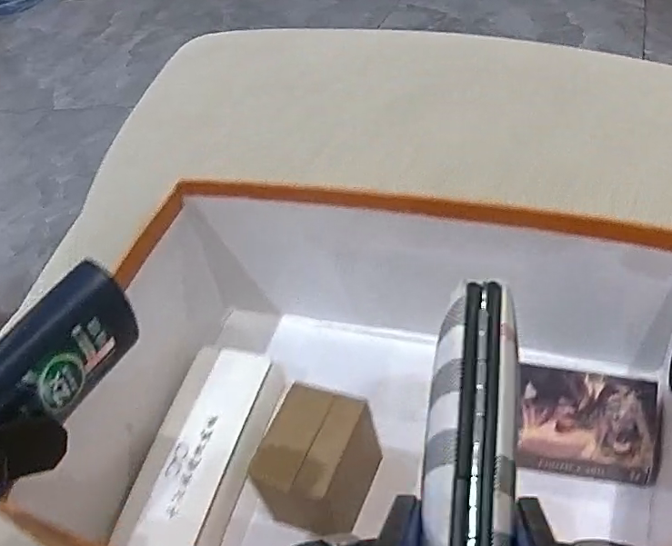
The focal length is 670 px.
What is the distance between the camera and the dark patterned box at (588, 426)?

33cm.

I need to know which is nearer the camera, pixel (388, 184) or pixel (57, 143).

Pixel (388, 184).

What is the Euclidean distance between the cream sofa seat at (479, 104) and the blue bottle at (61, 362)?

35cm.

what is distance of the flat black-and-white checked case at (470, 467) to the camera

12cm.

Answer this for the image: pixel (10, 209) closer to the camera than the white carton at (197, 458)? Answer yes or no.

No.

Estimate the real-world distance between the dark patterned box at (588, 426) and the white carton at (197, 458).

21cm.

